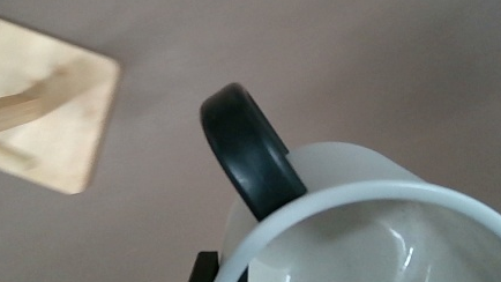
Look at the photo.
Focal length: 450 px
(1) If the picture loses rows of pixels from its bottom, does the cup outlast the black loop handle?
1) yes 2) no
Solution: 2
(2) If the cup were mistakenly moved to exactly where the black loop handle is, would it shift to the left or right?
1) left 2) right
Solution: 1
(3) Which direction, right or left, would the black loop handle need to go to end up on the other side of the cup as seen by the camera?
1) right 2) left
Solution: 1
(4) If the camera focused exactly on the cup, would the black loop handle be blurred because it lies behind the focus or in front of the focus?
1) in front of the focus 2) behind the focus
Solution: 1
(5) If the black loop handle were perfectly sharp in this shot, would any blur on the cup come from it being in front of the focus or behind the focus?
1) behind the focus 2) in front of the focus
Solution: 1
